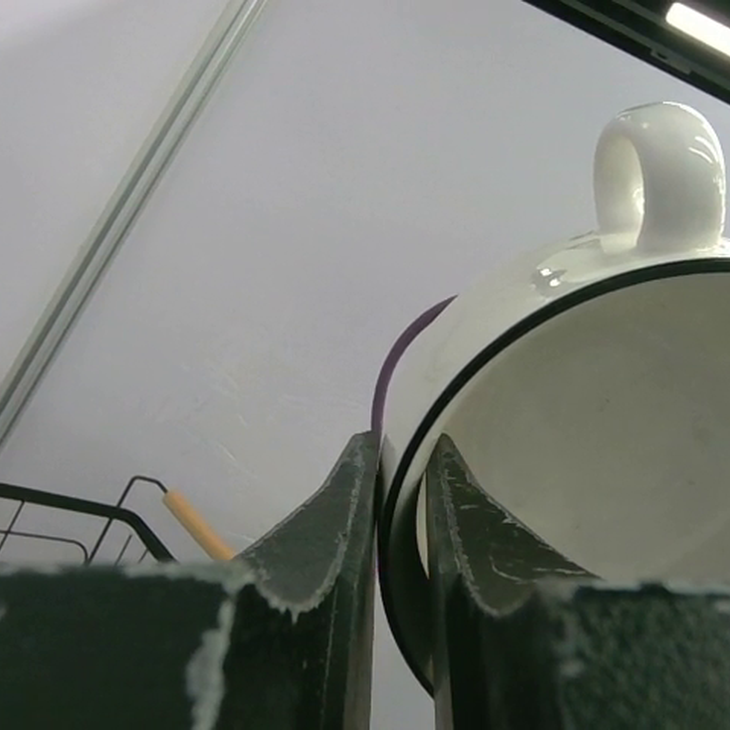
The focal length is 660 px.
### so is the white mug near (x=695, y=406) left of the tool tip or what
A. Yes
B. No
B

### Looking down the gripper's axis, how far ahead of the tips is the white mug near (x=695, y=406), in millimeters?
13 mm

